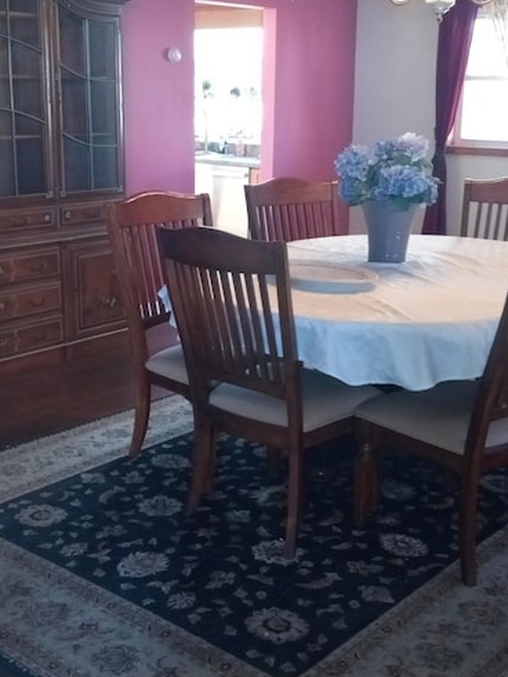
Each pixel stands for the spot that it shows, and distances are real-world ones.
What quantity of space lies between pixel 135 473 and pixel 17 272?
4.91 ft

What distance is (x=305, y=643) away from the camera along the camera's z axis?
7.97 ft

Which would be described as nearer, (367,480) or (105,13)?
(367,480)

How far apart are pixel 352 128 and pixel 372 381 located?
4706mm

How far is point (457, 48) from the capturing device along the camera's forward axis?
250 inches

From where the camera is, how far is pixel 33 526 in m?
3.04

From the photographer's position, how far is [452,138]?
665 centimetres

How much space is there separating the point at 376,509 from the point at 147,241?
1.32m

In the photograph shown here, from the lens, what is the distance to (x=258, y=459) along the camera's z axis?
3604mm

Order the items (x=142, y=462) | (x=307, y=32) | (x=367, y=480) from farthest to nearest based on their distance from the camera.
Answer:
(x=307, y=32), (x=142, y=462), (x=367, y=480)

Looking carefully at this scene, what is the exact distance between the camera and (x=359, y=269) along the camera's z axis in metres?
3.36

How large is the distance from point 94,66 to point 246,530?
2770mm

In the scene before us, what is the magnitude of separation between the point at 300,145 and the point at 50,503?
13.1 feet

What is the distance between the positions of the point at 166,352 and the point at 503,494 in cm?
132

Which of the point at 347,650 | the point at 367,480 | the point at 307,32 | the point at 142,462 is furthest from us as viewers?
the point at 307,32

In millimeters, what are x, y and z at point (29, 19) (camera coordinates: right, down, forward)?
(-1069, -1520, 4376)

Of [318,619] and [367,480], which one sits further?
[367,480]

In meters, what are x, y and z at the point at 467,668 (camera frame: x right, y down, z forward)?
(0.53, 0.82, 2.35)

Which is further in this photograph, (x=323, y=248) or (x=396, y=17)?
(x=396, y=17)

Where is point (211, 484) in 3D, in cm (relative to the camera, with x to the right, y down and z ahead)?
(-15, 51, 323)

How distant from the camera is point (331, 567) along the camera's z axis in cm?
280

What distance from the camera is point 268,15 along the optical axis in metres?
6.14

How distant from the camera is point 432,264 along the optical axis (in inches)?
137
